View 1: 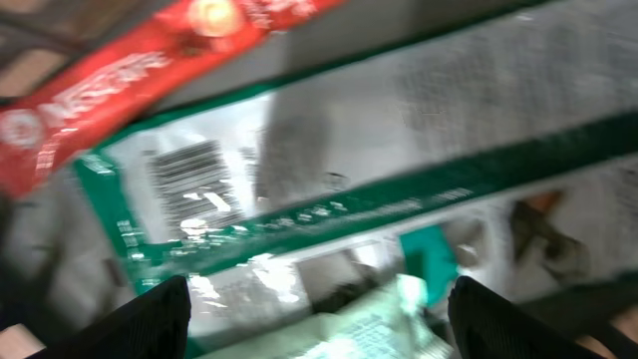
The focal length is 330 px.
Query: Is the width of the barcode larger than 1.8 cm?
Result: Yes.
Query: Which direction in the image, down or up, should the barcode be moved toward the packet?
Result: Up.
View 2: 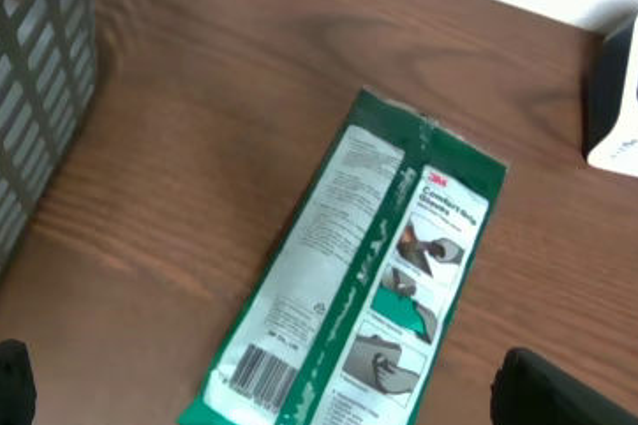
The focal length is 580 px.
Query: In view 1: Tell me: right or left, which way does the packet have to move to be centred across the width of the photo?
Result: Right.
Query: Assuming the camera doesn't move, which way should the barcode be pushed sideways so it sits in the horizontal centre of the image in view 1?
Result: Right.
